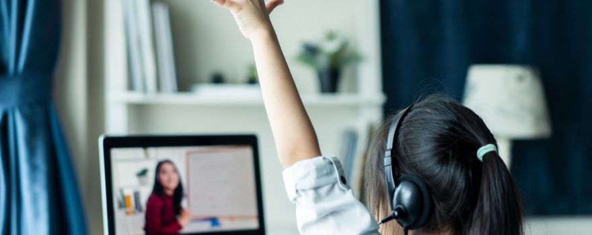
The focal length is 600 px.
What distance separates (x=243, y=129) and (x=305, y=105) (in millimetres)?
243

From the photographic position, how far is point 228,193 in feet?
4.19

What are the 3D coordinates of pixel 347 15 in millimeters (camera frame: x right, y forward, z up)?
(189, 2221, 375)

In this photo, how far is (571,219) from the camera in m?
2.36

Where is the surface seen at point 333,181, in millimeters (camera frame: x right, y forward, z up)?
(46, 748, -80)

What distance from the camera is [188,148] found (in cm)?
126

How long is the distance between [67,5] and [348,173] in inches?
41.4

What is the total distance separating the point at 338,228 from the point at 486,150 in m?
0.21

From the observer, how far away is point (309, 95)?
85.7 inches

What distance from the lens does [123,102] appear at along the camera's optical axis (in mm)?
1904

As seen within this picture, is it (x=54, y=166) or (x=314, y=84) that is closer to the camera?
(x=54, y=166)

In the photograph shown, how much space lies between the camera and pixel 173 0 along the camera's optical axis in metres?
2.09

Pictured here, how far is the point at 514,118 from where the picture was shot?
2086mm

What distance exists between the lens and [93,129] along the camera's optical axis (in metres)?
1.98

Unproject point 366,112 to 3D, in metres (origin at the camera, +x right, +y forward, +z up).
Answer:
(0.25, 2.11, 0.02)

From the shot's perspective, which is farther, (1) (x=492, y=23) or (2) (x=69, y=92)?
(1) (x=492, y=23)

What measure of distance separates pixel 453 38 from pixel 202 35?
95 centimetres

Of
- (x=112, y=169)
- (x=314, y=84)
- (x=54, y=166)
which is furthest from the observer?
(x=314, y=84)

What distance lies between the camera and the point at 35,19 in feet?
5.54

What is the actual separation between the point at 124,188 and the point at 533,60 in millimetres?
1785

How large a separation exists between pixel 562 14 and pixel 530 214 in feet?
2.61

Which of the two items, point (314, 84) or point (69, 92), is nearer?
point (69, 92)

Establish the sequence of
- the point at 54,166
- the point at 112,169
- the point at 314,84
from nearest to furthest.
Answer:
the point at 112,169
the point at 54,166
the point at 314,84
